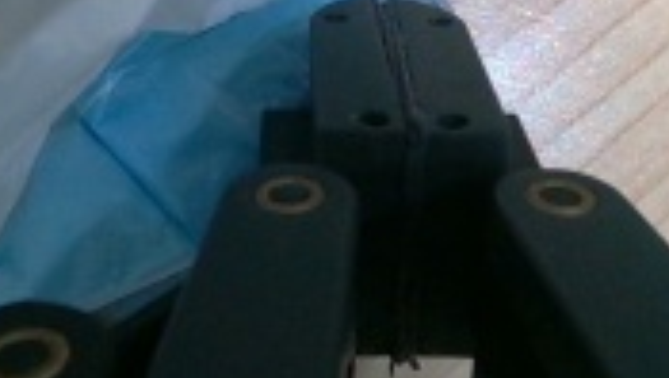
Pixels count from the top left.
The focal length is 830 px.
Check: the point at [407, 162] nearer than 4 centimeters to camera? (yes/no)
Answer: no
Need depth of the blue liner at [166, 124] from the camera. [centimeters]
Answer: It's roughly 10 centimeters from the lens.
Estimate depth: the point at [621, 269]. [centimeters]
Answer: 7 centimeters, roughly.
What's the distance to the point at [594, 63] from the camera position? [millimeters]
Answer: The camera is 139 millimeters from the point at [594, 63].
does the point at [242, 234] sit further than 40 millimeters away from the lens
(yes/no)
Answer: yes
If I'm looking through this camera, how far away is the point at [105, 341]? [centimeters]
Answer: The point at [105, 341] sits about 6 centimeters away.
